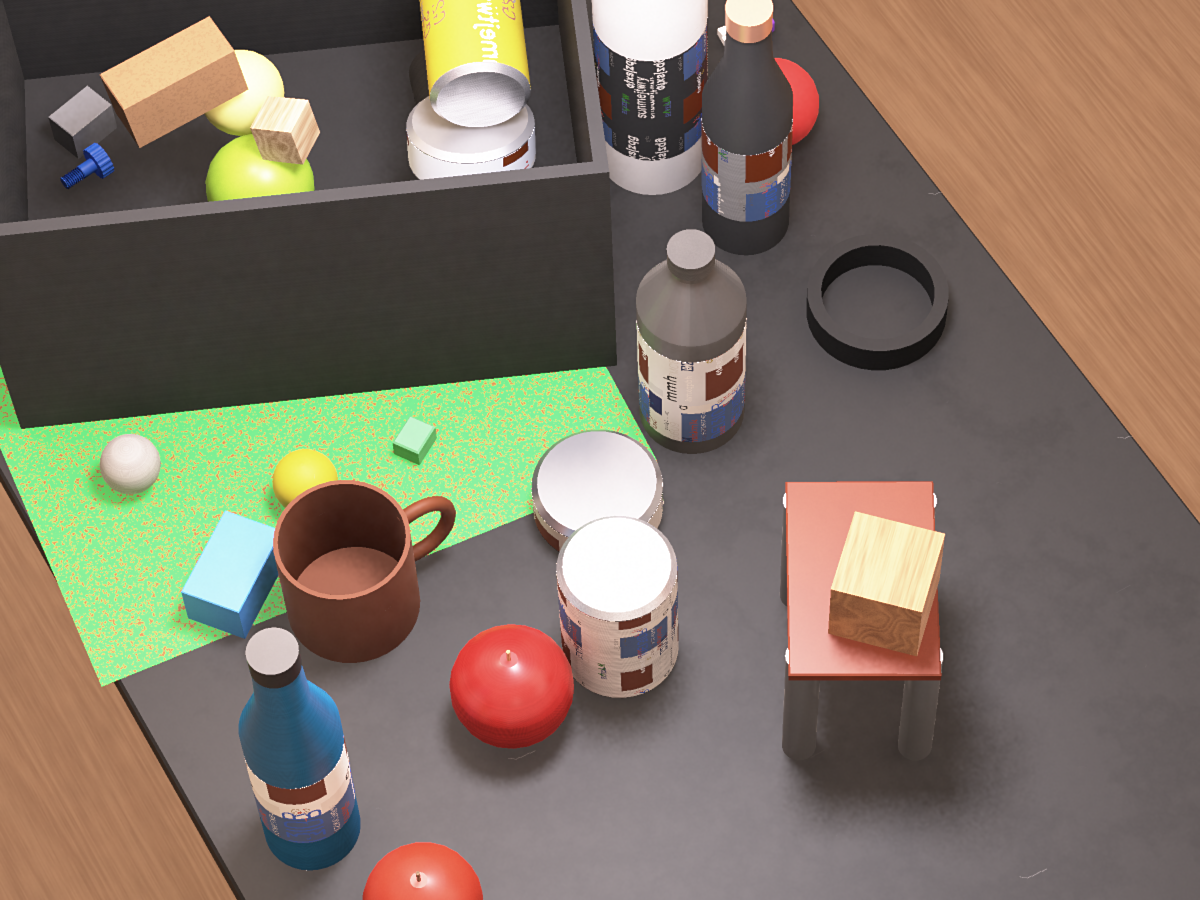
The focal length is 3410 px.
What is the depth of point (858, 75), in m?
3.586
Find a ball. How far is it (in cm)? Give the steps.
Location: (301, 474)
Edge pixels: (273, 487), (328, 458)
Apparent size = sqrt((328 - 273)^2 + (487 - 458)^2) = 62 px
Actual size ≈ 4.0 cm
Distance from the camera = focal length * actual size / apparent size = 3410 * 4.0 / 62 = 220.0 cm
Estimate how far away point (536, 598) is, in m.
2.199
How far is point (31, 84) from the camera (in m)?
2.423
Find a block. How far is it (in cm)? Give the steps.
Location: (82, 121)
Edge pixels: (66, 102), (98, 141)
Apparent size = sqrt((98 - 66)^2 + (141 - 102)^2) = 50 px
Actual size ≈ 3.5 cm
Distance from the camera = focal length * actual size / apparent size = 3410 * 3.5 / 50 = 238.7 cm
